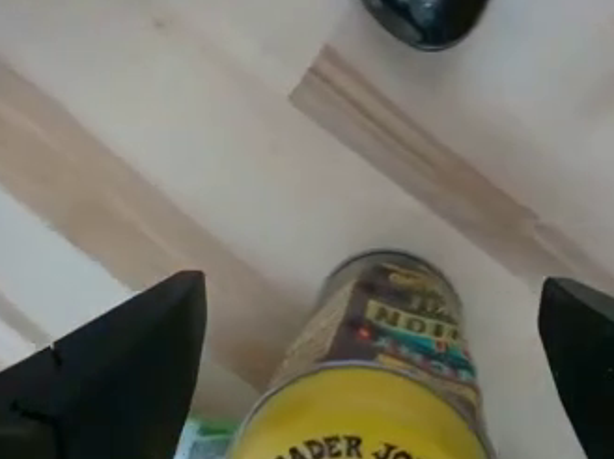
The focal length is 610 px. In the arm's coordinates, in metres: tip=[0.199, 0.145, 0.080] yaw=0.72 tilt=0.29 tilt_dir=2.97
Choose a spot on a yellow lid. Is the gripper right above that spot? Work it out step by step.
Yellow lid: at (359, 456)
Where the gripper would land: (404, 214)
Gap right in the picture ≈ -0.001 m
Gap up in the picture ≈ -0.023 m
Picture right, in the arm's axes = (cos(yaw), sin(yaw)) = (cos(0.72), sin(0.72)) = (0.752, 0.659)
Picture up, in the arm's axes = (-sin(yaw), cos(yaw)) = (-0.659, 0.752)
Move = gap right * picture right + gap up * picture up = -0.001 * (0.752, 0.659) + (-0.023) * (-0.659, 0.752) = (0.014, -0.018) m
New position = tip + move = (0.199, 0.145) + (0.014, -0.018) = (0.213, 0.127) m
Length of the move = sqrt(0.014^2 + (-0.018)^2) = 0.023 m
Lined up (within 0.02 m)? 0.023 >= 0.02, so no
